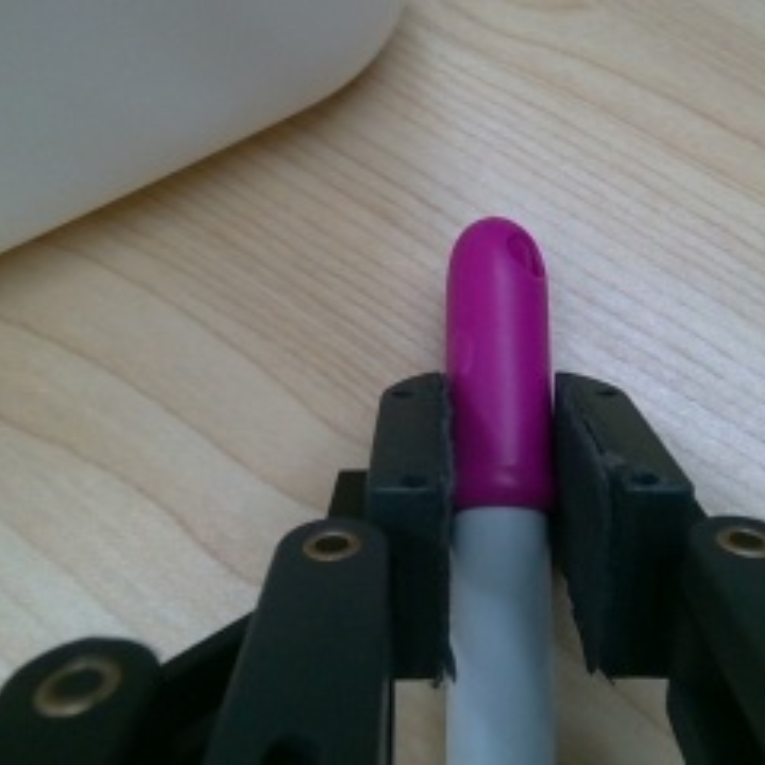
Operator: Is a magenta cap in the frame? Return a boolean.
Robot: True
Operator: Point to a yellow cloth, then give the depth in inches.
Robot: Yellow cloth not visible.
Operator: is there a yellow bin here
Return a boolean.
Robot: False
